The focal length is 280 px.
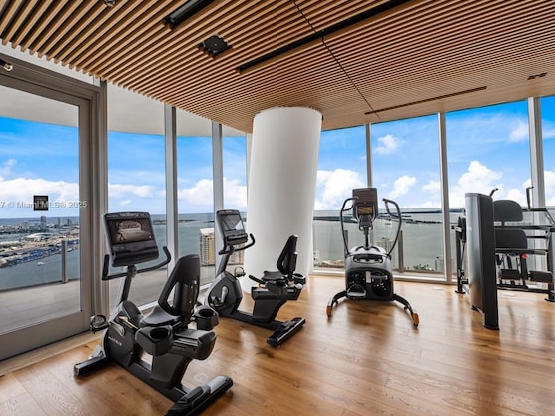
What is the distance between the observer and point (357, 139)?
19.3ft

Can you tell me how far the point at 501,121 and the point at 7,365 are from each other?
755cm

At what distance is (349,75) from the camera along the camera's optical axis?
3551mm

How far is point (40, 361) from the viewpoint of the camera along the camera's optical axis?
2.72m

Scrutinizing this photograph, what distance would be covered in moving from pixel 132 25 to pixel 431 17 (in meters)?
2.75

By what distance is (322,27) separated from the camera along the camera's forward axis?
2.61 metres

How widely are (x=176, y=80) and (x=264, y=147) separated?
5.70ft

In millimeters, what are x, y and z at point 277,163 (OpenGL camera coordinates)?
(-9, 770, -4706)

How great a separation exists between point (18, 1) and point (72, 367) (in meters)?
3.18

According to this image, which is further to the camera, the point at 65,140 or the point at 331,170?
the point at 331,170

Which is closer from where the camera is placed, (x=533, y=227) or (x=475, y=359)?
(x=475, y=359)

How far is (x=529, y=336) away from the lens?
9.84 ft

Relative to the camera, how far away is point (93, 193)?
3.45 meters

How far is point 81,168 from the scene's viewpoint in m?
3.40

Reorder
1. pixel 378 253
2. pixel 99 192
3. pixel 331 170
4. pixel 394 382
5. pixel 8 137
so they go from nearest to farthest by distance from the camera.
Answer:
pixel 394 382 < pixel 8 137 < pixel 99 192 < pixel 378 253 < pixel 331 170

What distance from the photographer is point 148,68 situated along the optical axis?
3.29 meters

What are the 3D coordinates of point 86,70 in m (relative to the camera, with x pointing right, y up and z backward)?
(-2.24, 1.62, -3.22)

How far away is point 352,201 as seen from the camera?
4565 millimetres

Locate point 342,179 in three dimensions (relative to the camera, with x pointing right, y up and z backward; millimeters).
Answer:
(1430, 637, -6027)

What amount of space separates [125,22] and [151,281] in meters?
4.50

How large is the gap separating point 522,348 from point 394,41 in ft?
11.0

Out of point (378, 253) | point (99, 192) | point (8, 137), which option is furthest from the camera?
point (378, 253)

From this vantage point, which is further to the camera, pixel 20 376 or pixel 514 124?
pixel 514 124
